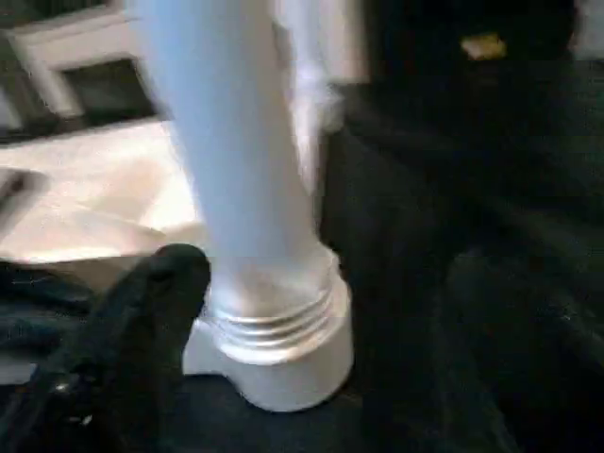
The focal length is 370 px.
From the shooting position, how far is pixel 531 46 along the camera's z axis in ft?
1.525

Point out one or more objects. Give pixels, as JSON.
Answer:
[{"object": "round corner socket", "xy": [284, 354]}]

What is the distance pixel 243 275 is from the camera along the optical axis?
134mm

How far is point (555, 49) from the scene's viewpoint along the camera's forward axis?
45.5cm

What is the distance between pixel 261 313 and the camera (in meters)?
0.137

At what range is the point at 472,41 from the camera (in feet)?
1.612
